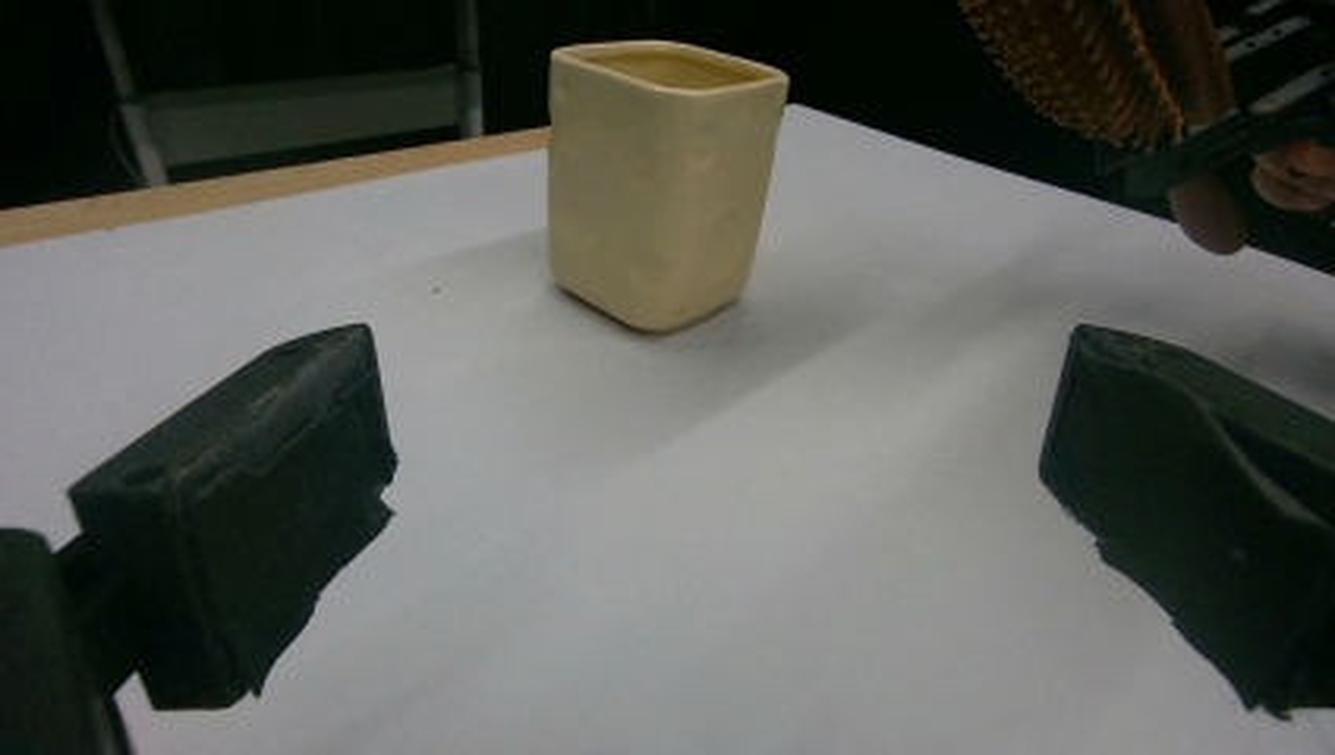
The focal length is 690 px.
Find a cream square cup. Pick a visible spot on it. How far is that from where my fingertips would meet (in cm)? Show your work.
Where the fingertips would meet: at (728, 389), depth ≈ 11.2 cm
Cream square cup: at (665, 105), depth ≈ 25.2 cm
Ahead = object depth - fingertip depth = 25.2 - 11.2 = 14.0 cm
Right of the fingertips ≈ -1.1 cm
Down from the fingertips ≈ -10.3 cm
Straight-line distance = √(ahead² + right² + down²) = √(14.0² + (-1.1)² + (-10.3)²) = 17.4 cm
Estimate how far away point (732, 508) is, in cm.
23.6
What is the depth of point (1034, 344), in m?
0.355
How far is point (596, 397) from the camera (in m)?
0.277
